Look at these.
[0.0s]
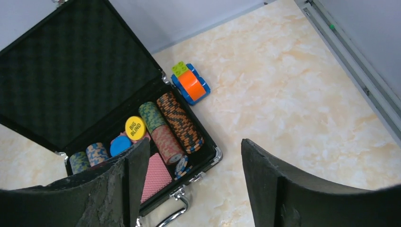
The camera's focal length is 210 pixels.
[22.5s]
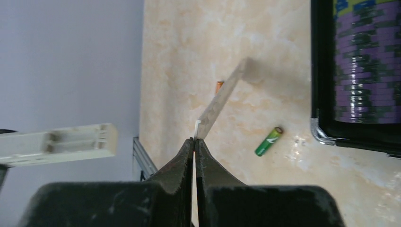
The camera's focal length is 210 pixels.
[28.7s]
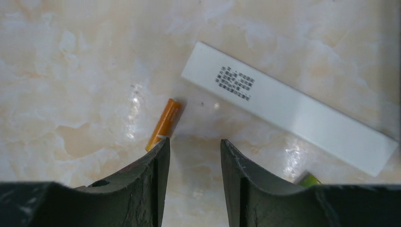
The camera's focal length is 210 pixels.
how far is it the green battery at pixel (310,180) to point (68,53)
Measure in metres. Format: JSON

{"answer_m": 0.207}

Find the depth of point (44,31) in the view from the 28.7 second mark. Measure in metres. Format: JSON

{"answer_m": 0.163}

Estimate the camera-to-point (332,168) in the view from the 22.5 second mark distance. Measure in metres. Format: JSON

{"answer_m": 0.180}

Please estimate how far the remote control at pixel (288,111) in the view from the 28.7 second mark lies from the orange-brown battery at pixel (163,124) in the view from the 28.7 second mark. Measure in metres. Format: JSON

{"answer_m": 0.089}

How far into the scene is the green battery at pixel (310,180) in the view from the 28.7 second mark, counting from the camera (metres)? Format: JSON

{"answer_m": 0.143}

